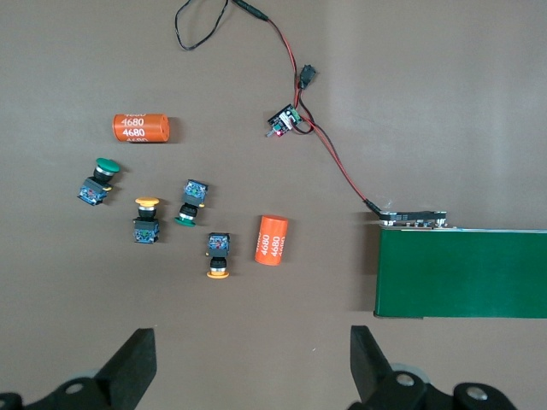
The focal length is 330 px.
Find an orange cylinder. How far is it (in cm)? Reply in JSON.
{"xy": [130, 127], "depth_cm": 53.6}
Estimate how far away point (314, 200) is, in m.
0.599
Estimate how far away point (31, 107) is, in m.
0.569
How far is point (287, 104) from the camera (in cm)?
57.5
